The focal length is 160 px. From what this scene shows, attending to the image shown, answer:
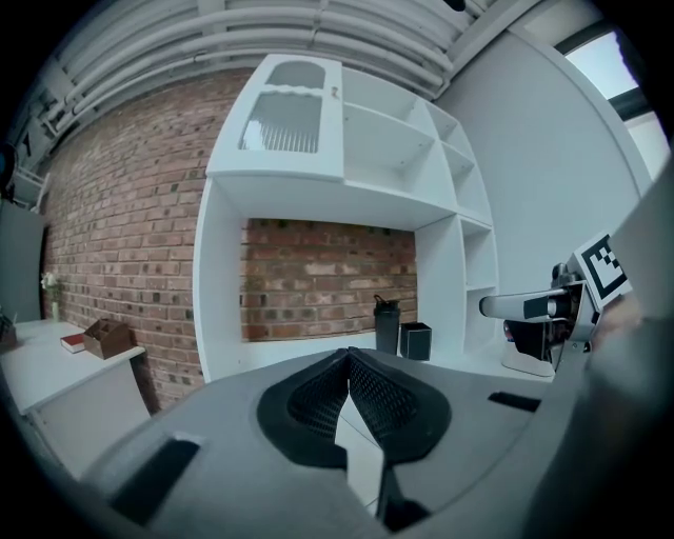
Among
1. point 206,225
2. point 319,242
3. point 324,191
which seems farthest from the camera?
point 319,242

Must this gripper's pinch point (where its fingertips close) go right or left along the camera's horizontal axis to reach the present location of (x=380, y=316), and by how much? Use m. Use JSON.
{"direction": "right", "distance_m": 0.115}

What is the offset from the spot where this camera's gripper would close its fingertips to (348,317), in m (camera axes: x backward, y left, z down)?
(-0.517, -0.018, 0.144)

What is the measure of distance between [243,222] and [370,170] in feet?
1.864

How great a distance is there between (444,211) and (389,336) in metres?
0.439

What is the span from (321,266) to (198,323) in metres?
0.439

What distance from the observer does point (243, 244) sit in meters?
0.533

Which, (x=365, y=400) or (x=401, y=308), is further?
(x=401, y=308)

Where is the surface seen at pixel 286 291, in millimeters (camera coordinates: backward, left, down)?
(-568, 202, 83)

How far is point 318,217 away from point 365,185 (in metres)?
0.220

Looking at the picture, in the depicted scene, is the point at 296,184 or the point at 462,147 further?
the point at 462,147

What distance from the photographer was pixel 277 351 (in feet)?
1.552

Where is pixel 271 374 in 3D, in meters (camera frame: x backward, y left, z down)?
(-0.073, 0.038, 0.057)

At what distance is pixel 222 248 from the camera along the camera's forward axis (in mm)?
337

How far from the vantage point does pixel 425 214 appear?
482 mm

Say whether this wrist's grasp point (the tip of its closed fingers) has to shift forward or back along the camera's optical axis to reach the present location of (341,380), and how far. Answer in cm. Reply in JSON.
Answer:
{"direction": "back", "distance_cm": 1.7}

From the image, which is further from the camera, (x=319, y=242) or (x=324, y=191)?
(x=319, y=242)

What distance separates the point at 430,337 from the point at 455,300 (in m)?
0.148

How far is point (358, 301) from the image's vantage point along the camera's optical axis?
0.644 m

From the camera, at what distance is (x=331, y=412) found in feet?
0.258

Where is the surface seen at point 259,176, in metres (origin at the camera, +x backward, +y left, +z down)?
(-0.282, 0.170, -0.192)

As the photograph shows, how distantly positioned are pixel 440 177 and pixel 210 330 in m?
0.806

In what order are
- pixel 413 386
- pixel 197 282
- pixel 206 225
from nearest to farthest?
pixel 413 386
pixel 197 282
pixel 206 225

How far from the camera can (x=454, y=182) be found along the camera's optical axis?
26.46 inches

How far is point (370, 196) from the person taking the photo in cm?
38.5

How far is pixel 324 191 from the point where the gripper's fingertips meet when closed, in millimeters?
349

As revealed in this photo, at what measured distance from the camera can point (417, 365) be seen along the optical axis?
3.11 inches
